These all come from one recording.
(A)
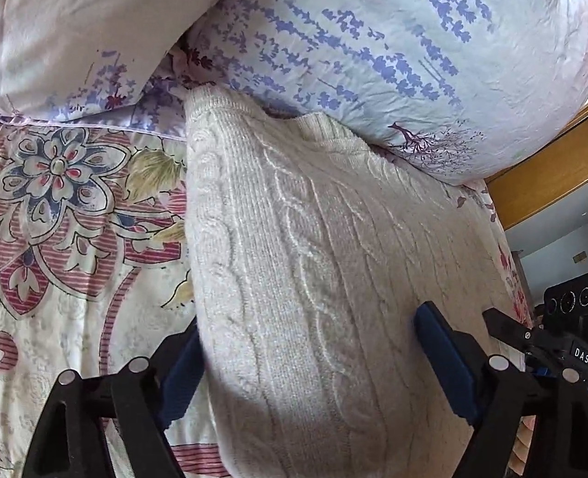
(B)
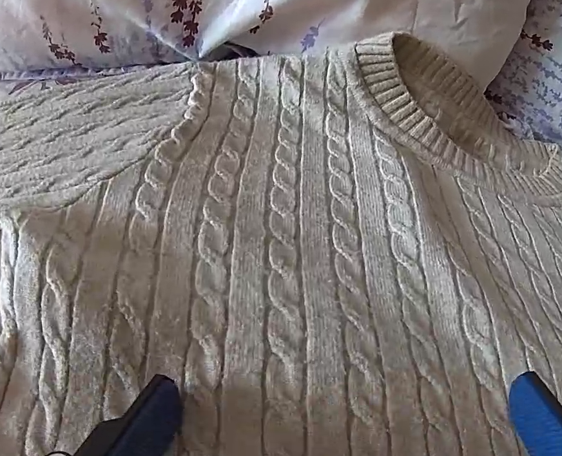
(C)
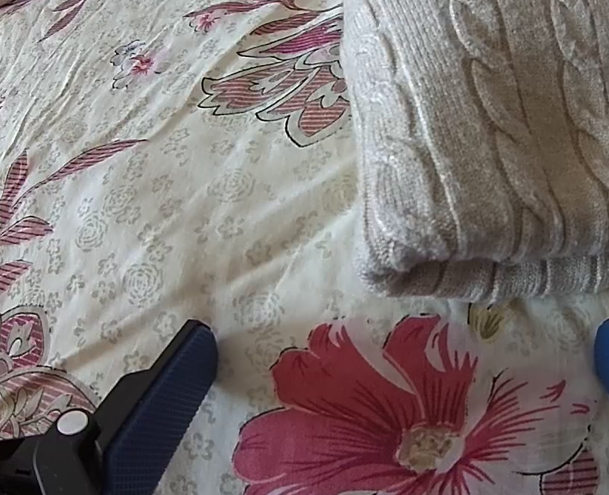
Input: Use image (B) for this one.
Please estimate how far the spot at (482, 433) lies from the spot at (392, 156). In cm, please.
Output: My estimate is 15.3 cm.
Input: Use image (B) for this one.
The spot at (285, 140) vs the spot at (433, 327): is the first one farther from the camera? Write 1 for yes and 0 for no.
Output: 1
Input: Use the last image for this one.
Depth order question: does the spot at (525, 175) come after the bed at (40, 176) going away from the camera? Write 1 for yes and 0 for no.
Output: 0
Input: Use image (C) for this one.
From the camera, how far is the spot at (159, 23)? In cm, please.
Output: The camera is 20.9 cm from the spot at (159, 23).
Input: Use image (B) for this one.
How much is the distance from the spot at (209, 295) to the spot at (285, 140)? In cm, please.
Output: ~11.3 cm
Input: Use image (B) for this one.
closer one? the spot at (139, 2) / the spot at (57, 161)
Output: The spot at (57, 161) sits closer.
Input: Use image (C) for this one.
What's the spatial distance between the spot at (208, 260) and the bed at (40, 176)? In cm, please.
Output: Just about 10.1 cm.
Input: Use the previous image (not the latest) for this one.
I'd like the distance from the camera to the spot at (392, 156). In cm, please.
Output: Maybe 21.5 cm.
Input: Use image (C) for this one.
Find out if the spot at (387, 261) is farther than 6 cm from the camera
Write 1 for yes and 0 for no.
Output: 1
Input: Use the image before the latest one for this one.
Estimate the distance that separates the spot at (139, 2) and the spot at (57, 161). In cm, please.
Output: Looks like 11.4 cm.
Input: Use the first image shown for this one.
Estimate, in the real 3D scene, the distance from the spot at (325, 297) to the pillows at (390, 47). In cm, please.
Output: Roughly 14.5 cm in a straight line.
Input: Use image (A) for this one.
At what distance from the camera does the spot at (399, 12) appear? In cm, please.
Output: Around 10.9 cm.
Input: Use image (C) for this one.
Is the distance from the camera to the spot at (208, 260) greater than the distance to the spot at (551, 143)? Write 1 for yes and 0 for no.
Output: 1
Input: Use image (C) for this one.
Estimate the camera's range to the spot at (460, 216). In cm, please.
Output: 8.3 cm, roughly.
